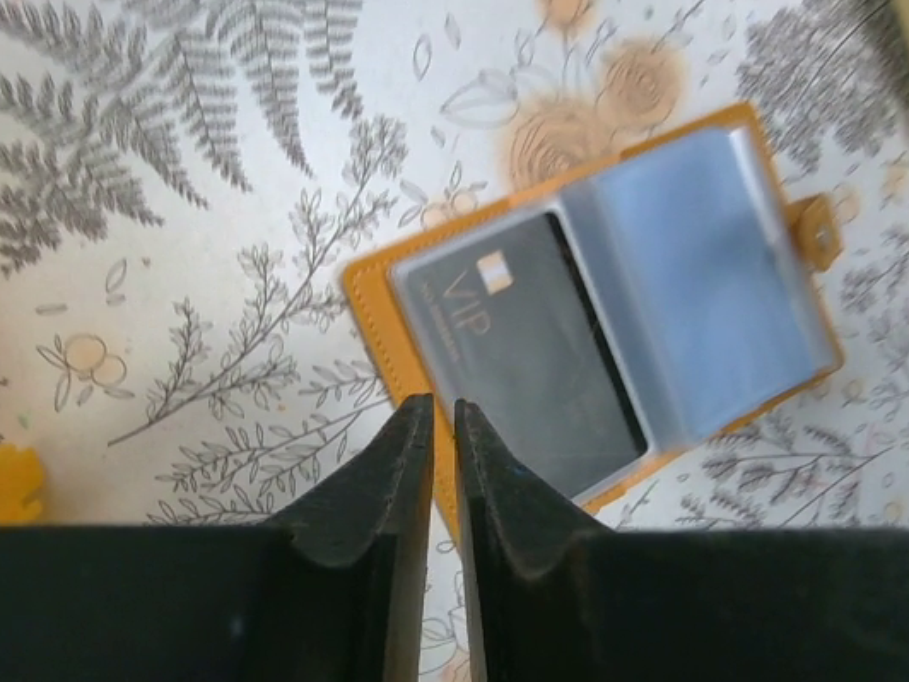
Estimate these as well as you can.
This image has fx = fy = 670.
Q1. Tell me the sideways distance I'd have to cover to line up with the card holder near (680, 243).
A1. 7.7 centimetres right.

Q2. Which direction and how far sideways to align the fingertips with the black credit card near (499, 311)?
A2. 1.7 centimetres right.

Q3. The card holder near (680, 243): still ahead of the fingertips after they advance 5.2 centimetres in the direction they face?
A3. Yes.

